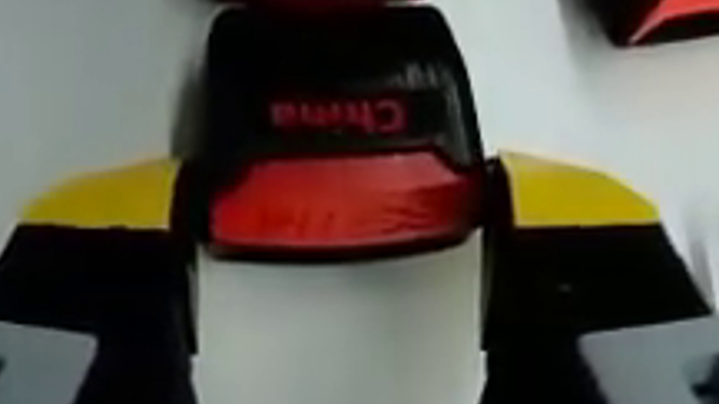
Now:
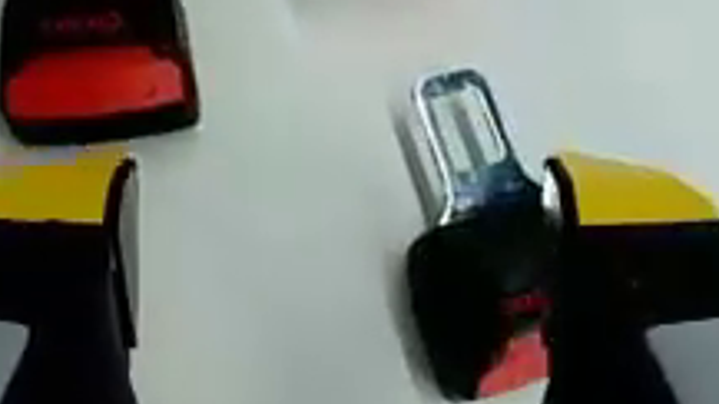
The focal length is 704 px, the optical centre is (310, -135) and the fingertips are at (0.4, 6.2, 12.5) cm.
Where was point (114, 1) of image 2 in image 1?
[389, 84]
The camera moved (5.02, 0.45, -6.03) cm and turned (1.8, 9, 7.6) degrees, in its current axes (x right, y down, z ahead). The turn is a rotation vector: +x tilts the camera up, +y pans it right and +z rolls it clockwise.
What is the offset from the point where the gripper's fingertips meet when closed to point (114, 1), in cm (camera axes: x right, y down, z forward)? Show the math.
Match in image 1: (389, 84)
Lens distortion: small
Without the rotation = (389, 84) rotated by (-1.8, -9, -7.6) degrees = (308, 101)
Parallax in x = 308 - 114 = 194 px
Pixels from centre = 308 - 310 = -2 px
Depth = (focal length · move right - pixels from centre · move ahead) / parallax = (704 · 5.02 - (-2) · (-6.03)) / 194 = (3534.08 - 12.06) / 194 = 3522.02 / 194 = 18.2 cm
Right of the camera ≈ -5.3 cm
Down from the camera ≈ 3.7 cm
Offset = (right, down, depth) - fingertips = (-5.3, 3.7, 18.2) - (0.4, 6.2, 12.5) = (-5.7, -2.5, 5.7) cm
Is that point where the fingertips would close? no
